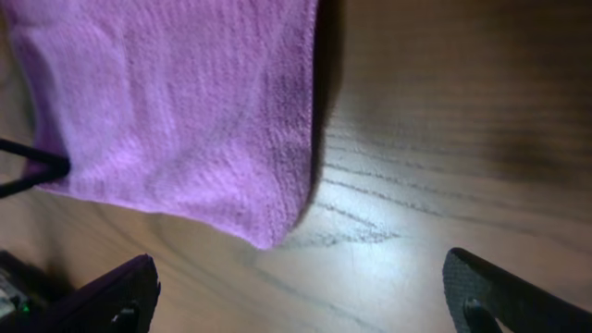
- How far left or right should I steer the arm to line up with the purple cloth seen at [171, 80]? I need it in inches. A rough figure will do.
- 3 inches to the left
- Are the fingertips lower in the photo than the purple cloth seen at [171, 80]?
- yes
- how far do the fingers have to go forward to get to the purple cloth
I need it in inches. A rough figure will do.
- 5 inches
